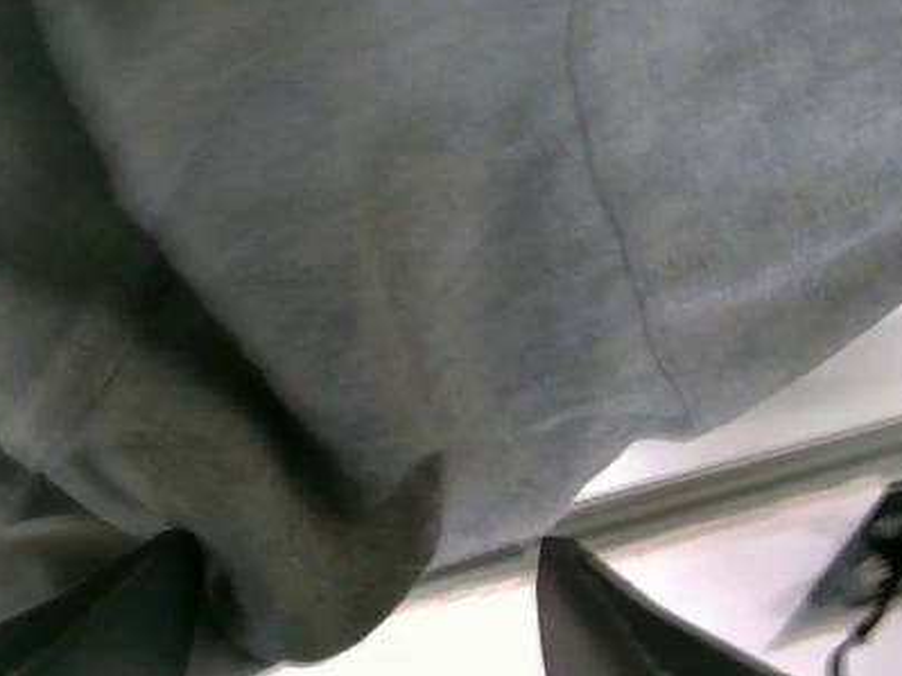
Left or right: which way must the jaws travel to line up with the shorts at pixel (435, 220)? right
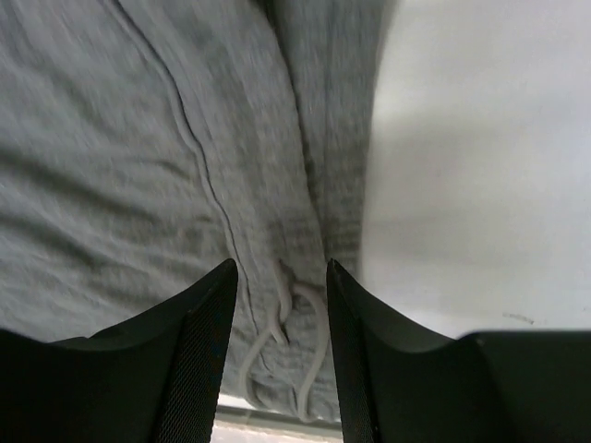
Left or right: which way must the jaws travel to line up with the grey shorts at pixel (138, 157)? left
